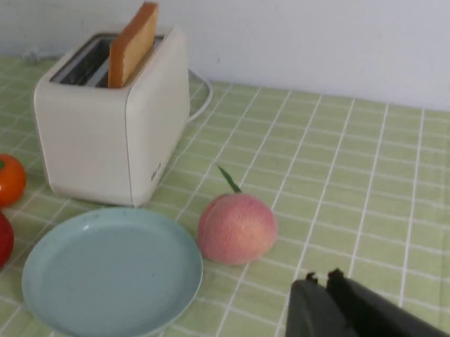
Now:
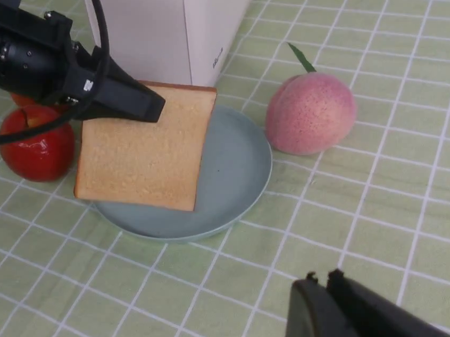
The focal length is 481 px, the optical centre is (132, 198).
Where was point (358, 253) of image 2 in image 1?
out of view
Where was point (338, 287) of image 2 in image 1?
on the gripper
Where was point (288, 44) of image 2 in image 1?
[218, 166]
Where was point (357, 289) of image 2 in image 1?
on the gripper
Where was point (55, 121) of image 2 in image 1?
moved
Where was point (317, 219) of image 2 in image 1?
[243, 328]
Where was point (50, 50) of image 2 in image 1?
moved
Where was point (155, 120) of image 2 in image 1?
moved
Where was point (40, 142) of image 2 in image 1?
out of view
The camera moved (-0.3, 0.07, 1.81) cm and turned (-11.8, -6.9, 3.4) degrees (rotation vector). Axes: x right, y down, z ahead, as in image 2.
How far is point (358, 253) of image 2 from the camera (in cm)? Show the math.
Match in image 1: out of view, so can't triangulate
Estimated depth ≈ 40.9 cm
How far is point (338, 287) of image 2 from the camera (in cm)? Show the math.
Match in image 1: it moves with the camera, so can't triangulate
Estimated depth ≈ 10.3 cm
